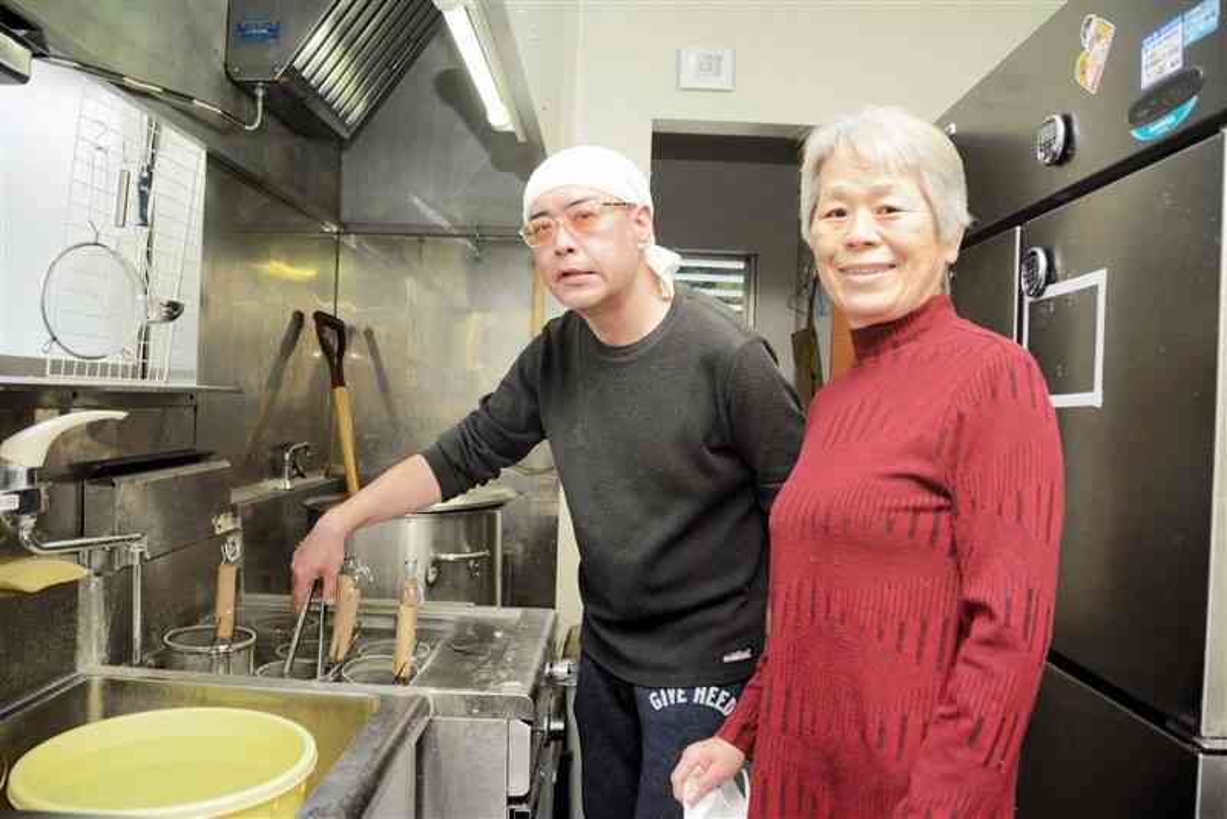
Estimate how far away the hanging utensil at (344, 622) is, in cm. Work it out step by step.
Opposite edges: (350, 561), (338, 670)
Actual size ≈ 17.0 cm
Size in pixels = √((350 - 338)² + (670 - 561)²) = 110 px
Focal length ≈ 830 px
Depth = focal length · actual size / size in pixels = 830 · 17.0 / 110 = 128.3 cm
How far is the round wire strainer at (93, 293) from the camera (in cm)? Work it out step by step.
Opposite edges: (92, 239), (92, 361)
Actual size ≈ 17.1 cm
Size in pixels = 361 - 239 = 122 px
Depth = focal length · actual size / size in pixels = 830 · 17.1 / 122 = 116.3 cm
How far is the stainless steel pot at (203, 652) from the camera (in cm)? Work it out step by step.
Opposite edges: (162, 645), (255, 651)
Actual size ≈ 14.8 cm
Size in pixels = √((255 - 162)² + (651 - 645)²) = 93 px
Depth = focal length · actual size / size in pixels = 830 · 14.8 / 93 = 132.1 cm
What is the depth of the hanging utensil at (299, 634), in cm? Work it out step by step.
Opposite edges: (314, 580), (284, 677)
Actual size ≈ 15.8 cm
Size in pixels = √((314 - 284)² + (677 - 580)²) = 102 px
Depth = focal length · actual size / size in pixels = 830 · 15.8 / 102 = 128.6 cm
